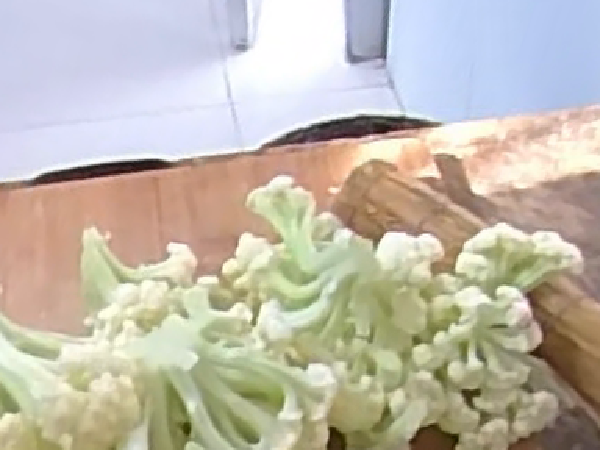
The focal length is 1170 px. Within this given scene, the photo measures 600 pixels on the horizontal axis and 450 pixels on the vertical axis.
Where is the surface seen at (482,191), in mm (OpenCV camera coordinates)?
(105, -19, 669)

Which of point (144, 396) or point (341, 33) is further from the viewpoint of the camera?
point (341, 33)

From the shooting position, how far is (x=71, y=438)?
43.5 cm

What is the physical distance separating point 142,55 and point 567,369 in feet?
5.386

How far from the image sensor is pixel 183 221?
63.3cm

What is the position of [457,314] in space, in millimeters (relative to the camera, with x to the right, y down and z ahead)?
(66, 38, 489)

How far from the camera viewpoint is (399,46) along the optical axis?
1.925 metres

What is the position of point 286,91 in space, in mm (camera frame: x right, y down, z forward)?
(-23, -227, 1978)

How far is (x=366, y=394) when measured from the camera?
1.578 ft

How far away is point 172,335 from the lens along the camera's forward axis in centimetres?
46.5

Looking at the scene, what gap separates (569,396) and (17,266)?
0.284 m

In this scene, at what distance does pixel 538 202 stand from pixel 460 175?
0.047m

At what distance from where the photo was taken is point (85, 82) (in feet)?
6.672

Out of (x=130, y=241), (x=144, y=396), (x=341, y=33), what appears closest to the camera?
(x=144, y=396)

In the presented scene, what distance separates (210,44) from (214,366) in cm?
159.9

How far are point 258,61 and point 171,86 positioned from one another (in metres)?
0.170

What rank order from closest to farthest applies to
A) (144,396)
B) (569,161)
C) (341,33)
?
(144,396) < (569,161) < (341,33)

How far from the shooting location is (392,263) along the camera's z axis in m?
0.492

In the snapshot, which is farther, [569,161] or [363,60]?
[363,60]

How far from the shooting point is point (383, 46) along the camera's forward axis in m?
1.921

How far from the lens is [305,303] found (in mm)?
495

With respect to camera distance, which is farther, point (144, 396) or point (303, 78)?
point (303, 78)

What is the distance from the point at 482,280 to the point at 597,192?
19.1 cm
